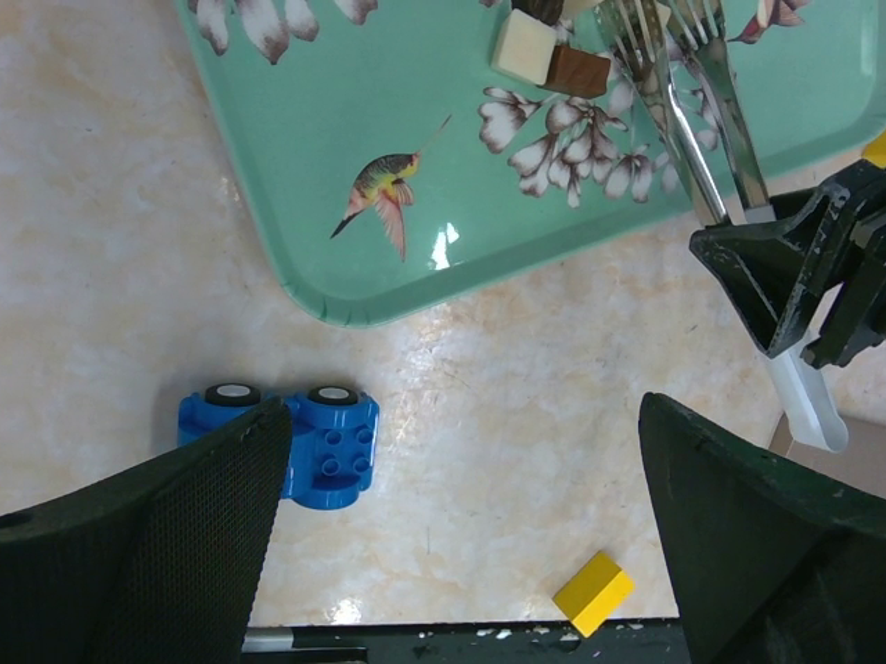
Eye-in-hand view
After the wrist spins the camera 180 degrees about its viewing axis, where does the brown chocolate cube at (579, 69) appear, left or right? Left
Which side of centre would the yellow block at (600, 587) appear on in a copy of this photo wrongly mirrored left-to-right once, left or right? Left
